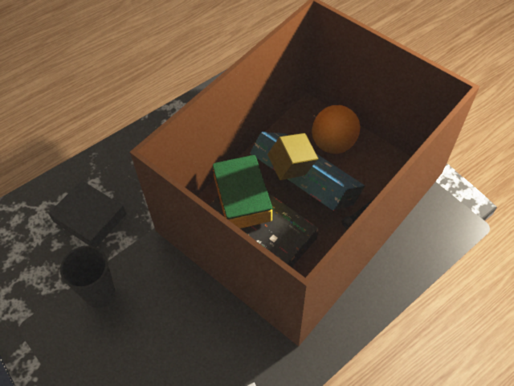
Q1. Is the surface at (248,149) farther from the camera than the cube at (292,156)?
A1. Yes

Q2. what is distance of the sponge at (242,191) to the camera
Round it.
A2. About 0.93 m

Q3. What's the range from the camera to the bolt at (353,217)? Round it.
A3. About 0.98 m

